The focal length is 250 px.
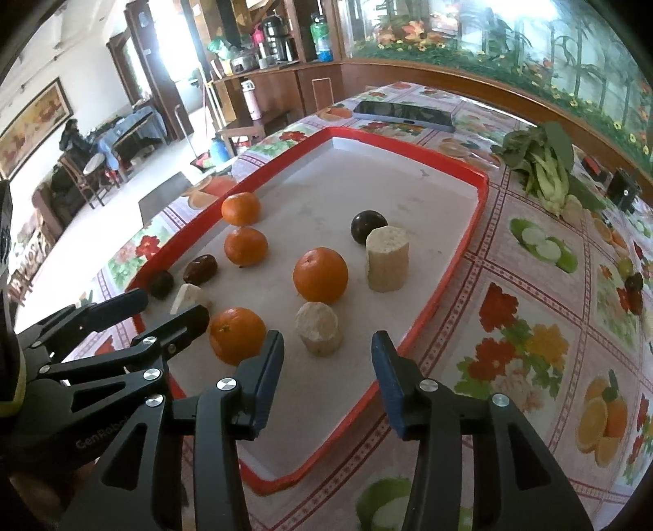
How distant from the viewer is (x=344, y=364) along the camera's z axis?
0.145 m

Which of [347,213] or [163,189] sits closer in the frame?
[347,213]

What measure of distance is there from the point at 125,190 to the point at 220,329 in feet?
10.860

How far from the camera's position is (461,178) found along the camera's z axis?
21.2 centimetres

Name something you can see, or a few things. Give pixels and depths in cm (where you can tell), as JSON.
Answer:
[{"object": "round pale chunk", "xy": [318, 334], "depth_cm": 13.5}, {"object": "tall pale chunk", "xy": [387, 258], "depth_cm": 14.8}, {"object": "orange", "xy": [238, 336], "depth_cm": 13.2}, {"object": "dark plum", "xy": [368, 227]}, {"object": "flowered tablecloth", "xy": [527, 311], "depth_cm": 14.2}]

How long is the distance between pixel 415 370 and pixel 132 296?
190mm

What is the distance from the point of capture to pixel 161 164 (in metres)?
2.369

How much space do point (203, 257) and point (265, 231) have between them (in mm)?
61

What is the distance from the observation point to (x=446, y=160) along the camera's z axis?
0.211 meters

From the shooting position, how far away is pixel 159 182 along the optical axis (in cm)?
205.8

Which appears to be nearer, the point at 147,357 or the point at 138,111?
the point at 147,357

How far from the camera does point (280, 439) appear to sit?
0.400 feet

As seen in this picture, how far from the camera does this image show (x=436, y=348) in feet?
0.468

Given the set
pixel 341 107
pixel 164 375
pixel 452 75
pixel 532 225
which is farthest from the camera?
pixel 452 75

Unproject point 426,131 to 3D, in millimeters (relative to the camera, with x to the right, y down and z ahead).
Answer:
(151, -208, 307)

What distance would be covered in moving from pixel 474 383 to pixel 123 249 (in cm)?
37.0

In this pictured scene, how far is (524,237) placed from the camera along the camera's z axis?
17.7 cm

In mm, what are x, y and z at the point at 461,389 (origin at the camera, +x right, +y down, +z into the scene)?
(83, 71, 124)
